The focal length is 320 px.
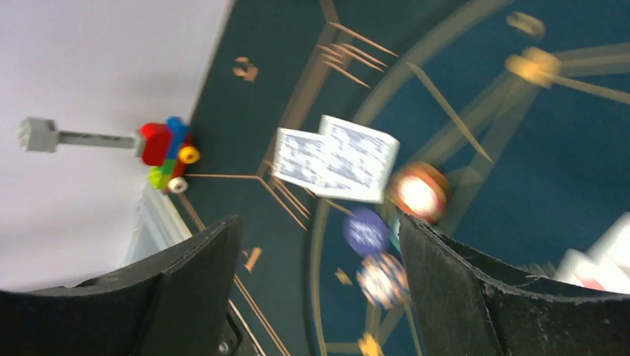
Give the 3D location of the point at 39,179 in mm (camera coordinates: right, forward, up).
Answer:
(-467, 528, 5)

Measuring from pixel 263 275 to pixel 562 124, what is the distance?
1.210 ft

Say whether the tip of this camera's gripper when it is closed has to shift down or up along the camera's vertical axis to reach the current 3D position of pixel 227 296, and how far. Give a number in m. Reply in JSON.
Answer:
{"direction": "down", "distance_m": 0.020}

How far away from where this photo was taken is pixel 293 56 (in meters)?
0.409

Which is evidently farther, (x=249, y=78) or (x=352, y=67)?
(x=249, y=78)

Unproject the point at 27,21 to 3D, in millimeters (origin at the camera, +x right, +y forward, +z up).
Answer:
(-370, 403, 204)

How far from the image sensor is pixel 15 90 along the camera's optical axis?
43.8 centimetres

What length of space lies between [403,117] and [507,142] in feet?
0.308

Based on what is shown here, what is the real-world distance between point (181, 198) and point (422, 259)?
1.801 ft

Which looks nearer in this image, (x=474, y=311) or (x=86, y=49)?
(x=474, y=311)

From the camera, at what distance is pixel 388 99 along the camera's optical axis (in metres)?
0.319

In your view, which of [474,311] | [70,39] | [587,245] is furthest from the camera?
[70,39]

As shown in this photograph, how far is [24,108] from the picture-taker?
456mm

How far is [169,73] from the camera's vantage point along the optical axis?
54.9 centimetres

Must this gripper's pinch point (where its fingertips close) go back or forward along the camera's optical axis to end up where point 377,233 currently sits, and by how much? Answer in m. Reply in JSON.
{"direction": "forward", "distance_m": 0.174}

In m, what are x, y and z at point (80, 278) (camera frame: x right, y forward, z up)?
(-0.534, 0.707, -0.214)

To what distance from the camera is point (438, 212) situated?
26.6cm

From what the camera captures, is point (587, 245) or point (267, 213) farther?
point (267, 213)

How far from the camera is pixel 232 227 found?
0.438 feet

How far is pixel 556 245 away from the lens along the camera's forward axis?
0.232 meters

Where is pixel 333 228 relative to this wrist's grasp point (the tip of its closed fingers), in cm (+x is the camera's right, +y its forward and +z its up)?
(1.6, 21.3, -2.6)

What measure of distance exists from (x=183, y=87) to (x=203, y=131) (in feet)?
0.356

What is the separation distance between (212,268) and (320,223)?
10.53 inches

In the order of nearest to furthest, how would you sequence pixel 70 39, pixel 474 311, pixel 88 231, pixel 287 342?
pixel 474 311
pixel 287 342
pixel 70 39
pixel 88 231

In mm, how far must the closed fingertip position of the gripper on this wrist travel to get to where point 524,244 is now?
186

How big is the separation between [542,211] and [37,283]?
86.6cm

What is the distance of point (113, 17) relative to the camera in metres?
0.453
